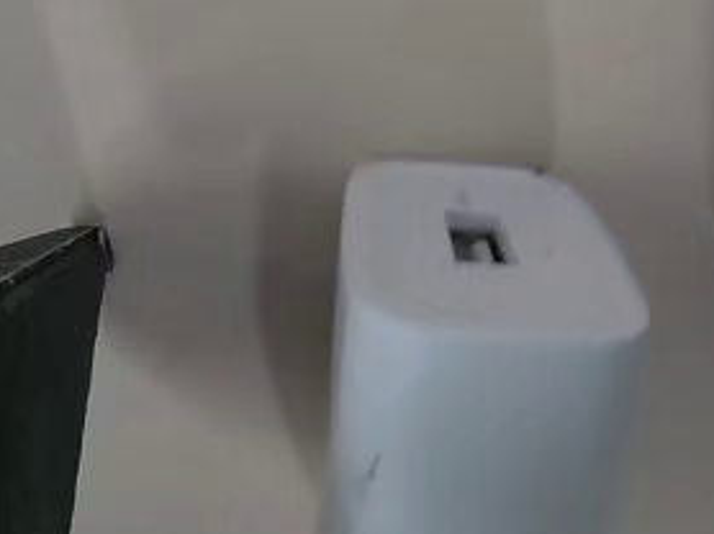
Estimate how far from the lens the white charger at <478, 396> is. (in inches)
Depth: 3.0 in.

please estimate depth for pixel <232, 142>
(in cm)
Somewhere near 10.2 cm.

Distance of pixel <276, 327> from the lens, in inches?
Pixel <276, 327> sits about 4.4 in away.

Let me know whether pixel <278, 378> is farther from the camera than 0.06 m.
yep

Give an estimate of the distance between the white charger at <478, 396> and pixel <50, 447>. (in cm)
About 3.5 cm apart.

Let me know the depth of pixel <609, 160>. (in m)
It's 0.104 m away.

